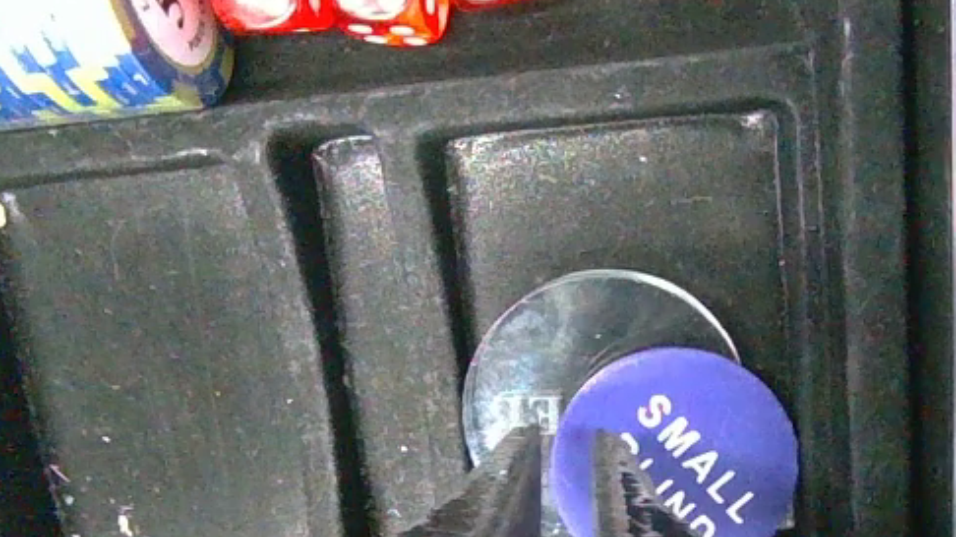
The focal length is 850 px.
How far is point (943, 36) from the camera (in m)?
0.120
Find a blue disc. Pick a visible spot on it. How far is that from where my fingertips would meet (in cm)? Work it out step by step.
Where the fingertips would meet: at (566, 447), depth ≈ 14.9 cm
Blue disc: at (699, 419), depth ≈ 14.9 cm
Ahead = object depth - fingertip depth = 14.9 - 14.9 = 0.0 cm
Right of the fingertips ≈ 2.3 cm
Down from the fingertips ≈ -0.5 cm
Total distance = √(ahead² + right² + down²) = √(0.0² + 2.3² + (-0.5)²) = 2.4 cm
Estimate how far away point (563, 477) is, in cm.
14.9
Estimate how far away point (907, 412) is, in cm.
13.9
